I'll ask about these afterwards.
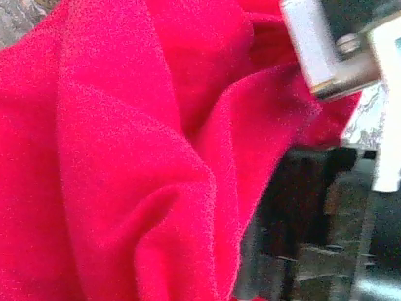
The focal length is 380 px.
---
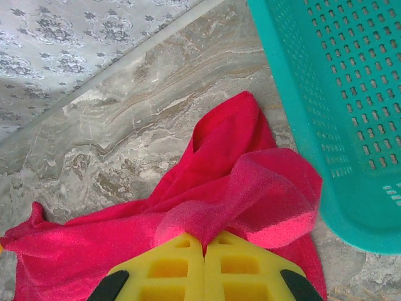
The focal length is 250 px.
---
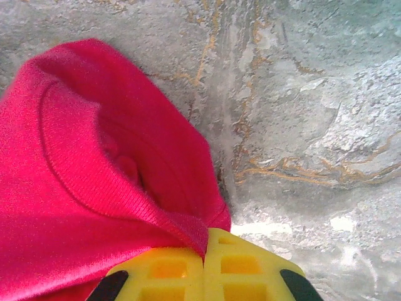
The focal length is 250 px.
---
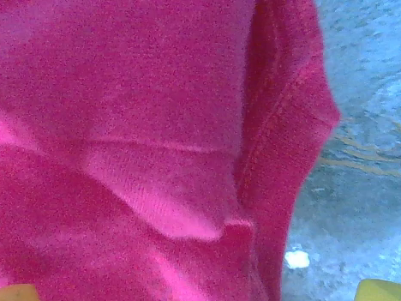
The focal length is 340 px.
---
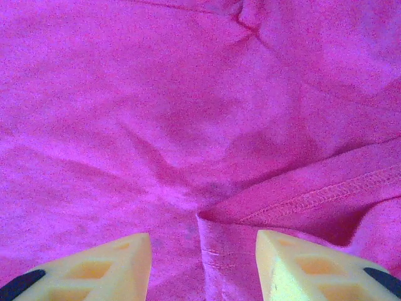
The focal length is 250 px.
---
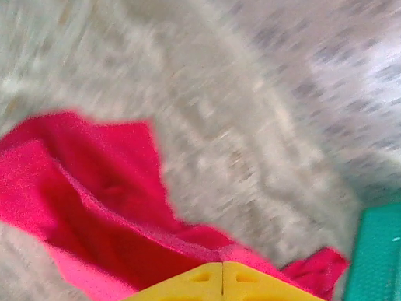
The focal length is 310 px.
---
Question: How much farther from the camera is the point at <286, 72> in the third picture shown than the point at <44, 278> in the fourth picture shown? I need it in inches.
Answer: 2.1 inches

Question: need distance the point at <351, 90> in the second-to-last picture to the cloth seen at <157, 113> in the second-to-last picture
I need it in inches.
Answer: around 4.2 inches

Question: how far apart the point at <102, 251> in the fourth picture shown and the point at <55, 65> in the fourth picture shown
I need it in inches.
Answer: around 2.2 inches

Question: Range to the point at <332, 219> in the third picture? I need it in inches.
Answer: around 6.8 inches

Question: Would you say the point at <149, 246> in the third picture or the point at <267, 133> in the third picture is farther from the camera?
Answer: the point at <267, 133> in the third picture

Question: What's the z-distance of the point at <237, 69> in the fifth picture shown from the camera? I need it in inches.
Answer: around 5.2 inches

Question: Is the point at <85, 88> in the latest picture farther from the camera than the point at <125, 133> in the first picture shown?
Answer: yes

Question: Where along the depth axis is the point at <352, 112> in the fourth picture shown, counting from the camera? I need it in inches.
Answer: around 4.3 inches

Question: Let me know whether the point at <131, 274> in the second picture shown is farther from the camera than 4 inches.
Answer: no

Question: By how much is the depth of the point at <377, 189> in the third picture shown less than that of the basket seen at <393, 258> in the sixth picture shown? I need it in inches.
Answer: 15.8 inches

